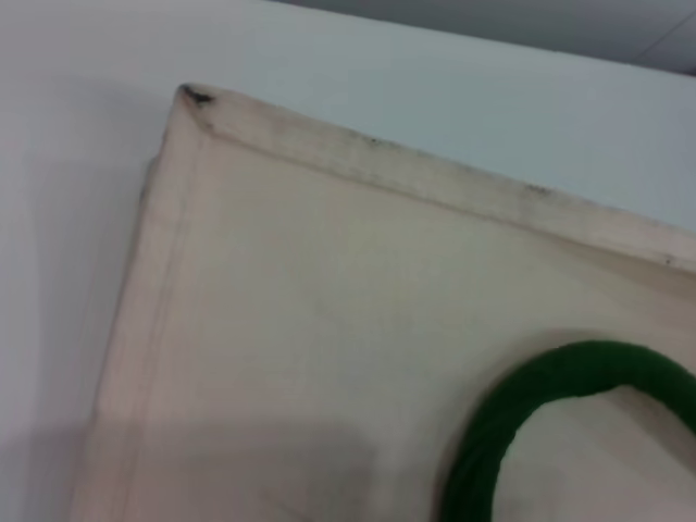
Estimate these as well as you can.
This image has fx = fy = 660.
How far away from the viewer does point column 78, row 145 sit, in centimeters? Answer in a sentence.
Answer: It's roughly 23.4 centimeters from the lens.
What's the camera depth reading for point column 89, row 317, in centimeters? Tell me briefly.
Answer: Maybe 21.6 centimeters.
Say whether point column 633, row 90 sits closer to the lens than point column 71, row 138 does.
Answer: no
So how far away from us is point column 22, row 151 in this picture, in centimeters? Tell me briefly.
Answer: Somewhere near 22.5 centimeters.
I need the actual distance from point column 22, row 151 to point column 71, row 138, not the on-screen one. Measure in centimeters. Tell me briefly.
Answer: Straight line: 1.7 centimeters.
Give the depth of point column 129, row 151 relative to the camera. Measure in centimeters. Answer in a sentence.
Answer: It's roughly 24.0 centimeters from the lens.
